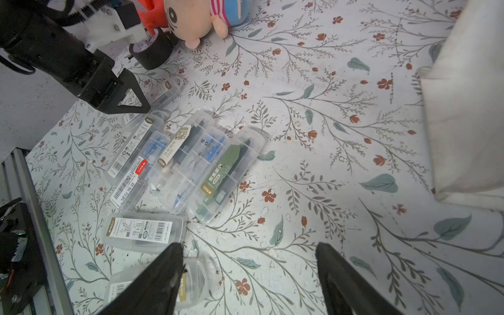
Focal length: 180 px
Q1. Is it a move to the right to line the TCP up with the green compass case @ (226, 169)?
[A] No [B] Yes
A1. A

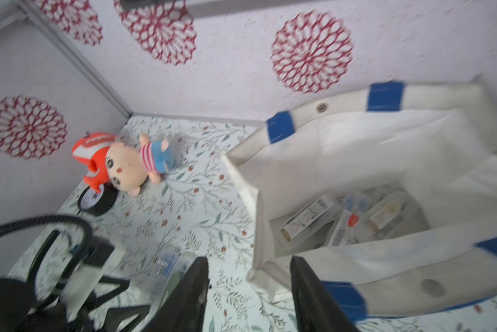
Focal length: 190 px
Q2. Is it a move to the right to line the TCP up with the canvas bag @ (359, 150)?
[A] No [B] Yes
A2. B

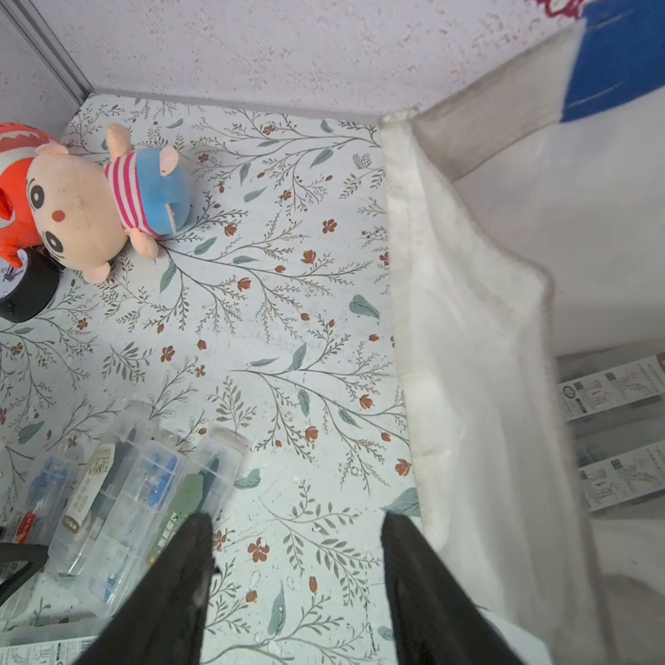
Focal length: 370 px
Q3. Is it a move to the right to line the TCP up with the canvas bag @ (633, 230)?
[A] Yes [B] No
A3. A

